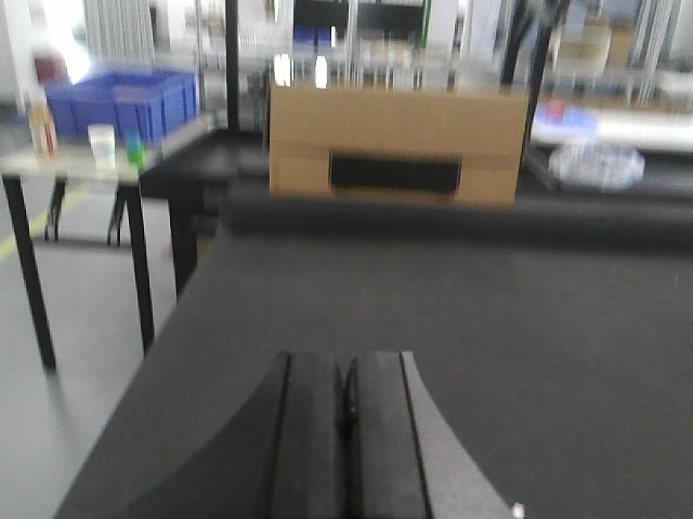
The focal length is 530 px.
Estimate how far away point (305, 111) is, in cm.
93.4
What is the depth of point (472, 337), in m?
0.72
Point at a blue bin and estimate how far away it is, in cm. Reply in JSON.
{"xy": [153, 103], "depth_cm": 149.6}
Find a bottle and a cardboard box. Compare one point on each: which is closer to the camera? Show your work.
Bottle: pixel (41, 123), depth ~ 139.6 cm
Cardboard box: pixel (472, 130), depth ~ 94.3 cm
Comparison: 94.3 < 139.6
Closer to the camera: cardboard box
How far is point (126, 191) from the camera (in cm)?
139.9
